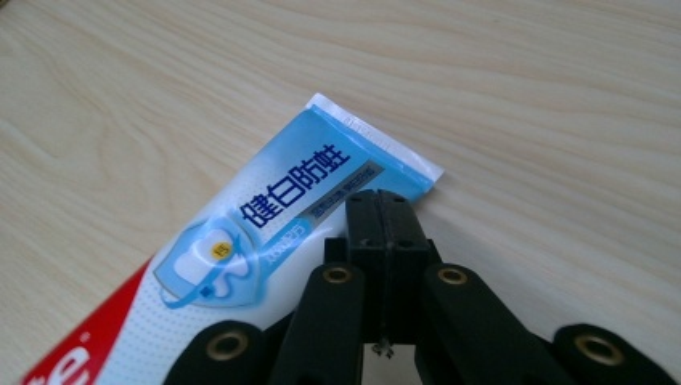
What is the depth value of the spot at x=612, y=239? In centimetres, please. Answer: 11.2 cm
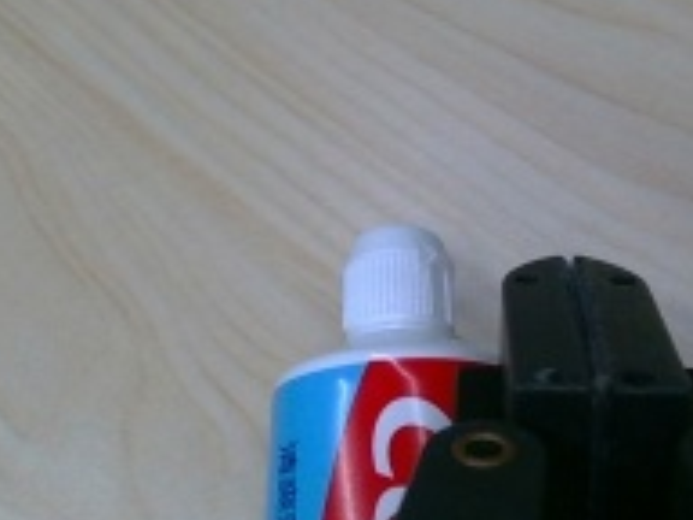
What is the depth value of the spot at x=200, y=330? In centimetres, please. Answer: 15.9 cm
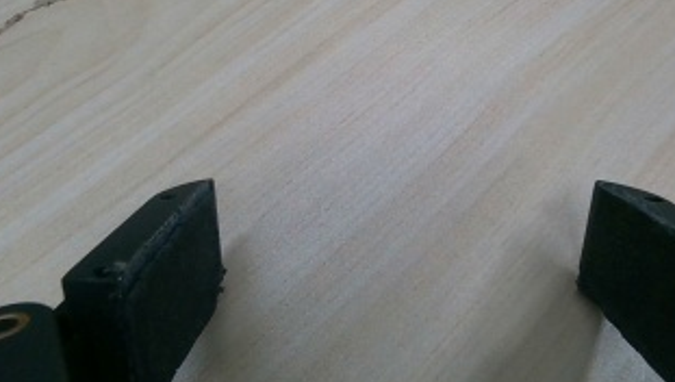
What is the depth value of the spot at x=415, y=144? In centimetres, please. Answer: 12.4 cm
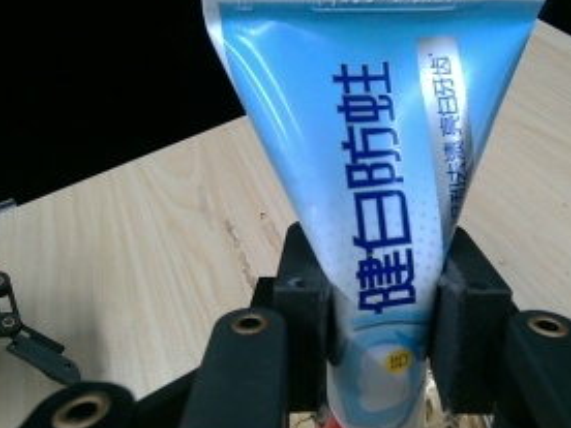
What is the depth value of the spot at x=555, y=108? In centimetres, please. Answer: 31.8 cm
